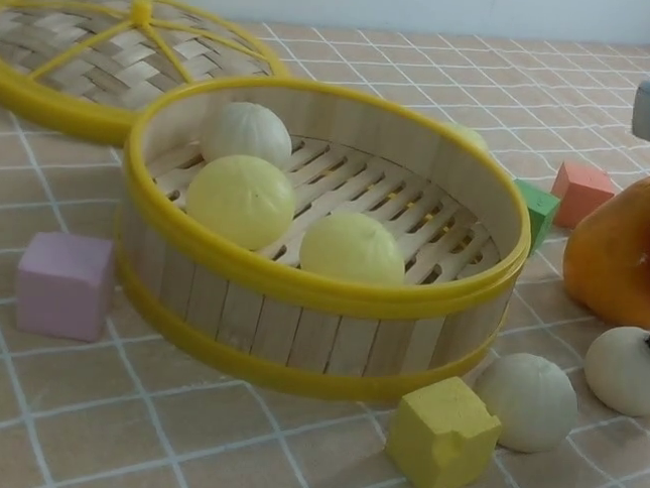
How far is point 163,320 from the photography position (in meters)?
0.45

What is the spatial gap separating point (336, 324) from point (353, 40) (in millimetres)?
494

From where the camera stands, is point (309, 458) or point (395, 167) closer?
point (309, 458)

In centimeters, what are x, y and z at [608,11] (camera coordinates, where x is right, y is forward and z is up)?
(32.3, 102.2, 26.6)

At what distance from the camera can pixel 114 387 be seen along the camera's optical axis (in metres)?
0.41

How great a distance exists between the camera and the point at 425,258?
512mm

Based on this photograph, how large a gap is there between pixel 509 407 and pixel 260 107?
0.23 meters

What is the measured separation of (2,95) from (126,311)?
208 millimetres

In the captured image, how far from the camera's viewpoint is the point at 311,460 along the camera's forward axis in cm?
40.2

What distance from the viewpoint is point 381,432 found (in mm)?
427

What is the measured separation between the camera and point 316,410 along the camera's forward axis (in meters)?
0.43

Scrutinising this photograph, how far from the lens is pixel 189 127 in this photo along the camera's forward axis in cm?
53.5

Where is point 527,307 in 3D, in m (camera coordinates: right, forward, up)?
(0.123, 0.544, -0.038)

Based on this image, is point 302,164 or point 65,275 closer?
point 65,275

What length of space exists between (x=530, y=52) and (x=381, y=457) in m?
0.65

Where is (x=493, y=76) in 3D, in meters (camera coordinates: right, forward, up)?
(0.161, 0.867, 0.162)

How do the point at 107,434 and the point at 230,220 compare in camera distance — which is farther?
the point at 230,220

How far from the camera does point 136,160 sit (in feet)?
1.50

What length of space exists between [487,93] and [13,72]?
1.353ft

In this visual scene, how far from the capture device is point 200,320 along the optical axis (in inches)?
17.12

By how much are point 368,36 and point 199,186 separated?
437 millimetres

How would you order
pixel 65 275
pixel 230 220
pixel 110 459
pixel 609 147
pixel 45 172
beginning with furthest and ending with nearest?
pixel 609 147
pixel 45 172
pixel 230 220
pixel 65 275
pixel 110 459

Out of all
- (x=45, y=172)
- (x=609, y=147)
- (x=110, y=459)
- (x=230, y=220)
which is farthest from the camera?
(x=609, y=147)
